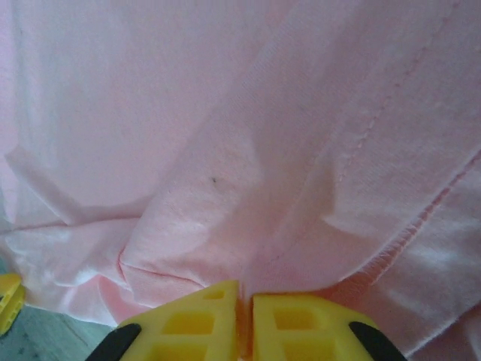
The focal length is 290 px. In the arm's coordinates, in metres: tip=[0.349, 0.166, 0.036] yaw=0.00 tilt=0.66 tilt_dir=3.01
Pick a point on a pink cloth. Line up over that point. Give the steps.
Pink cloth: pixel (286, 144)
Spot straight below the gripper: (277, 261)
Gap right in the image ≈ 0.005 m
Gap up in the image ≈ 0.046 m
Image right, in the arm's axes = (cos(yaw), sin(yaw)) = (cos(0.00), sin(0.00)) = (1.000, 0.000)
Image up, in the arm's axes = (-sin(yaw), cos(yaw)) = (0.000, 1.000)
Move = gap right × image right + gap up × image up = 0.005 × (1.000, 0.000) + 0.046 × (0.000, 1.000) = (0.005, 0.046) m
Target = tip + move = (0.349, 0.166) + (0.005, 0.046) = (0.354, 0.212) m
Distance to move = √(0.005² + 0.046²) = 0.046 m
Lined up before the move (within 0.02 m)? 0.046 ≥ 0.02, so no
